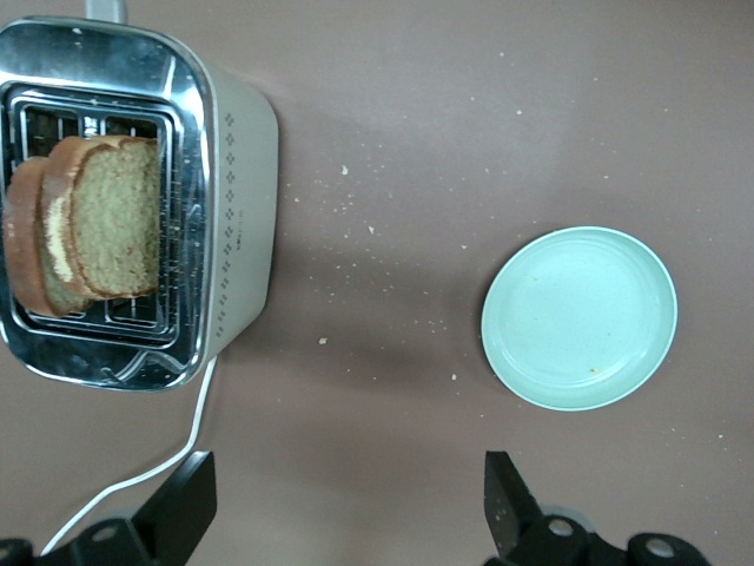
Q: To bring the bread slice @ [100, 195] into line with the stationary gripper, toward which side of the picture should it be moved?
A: Right.
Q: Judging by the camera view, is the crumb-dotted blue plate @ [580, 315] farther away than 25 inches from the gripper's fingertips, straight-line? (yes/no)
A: No.
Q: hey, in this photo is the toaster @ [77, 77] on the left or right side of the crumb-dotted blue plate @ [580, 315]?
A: Left.
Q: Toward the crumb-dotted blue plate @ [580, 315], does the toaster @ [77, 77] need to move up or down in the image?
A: Down.
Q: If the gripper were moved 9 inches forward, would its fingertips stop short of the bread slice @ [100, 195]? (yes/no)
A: No.
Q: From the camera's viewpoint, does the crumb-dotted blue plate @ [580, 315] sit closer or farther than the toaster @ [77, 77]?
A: Farther.
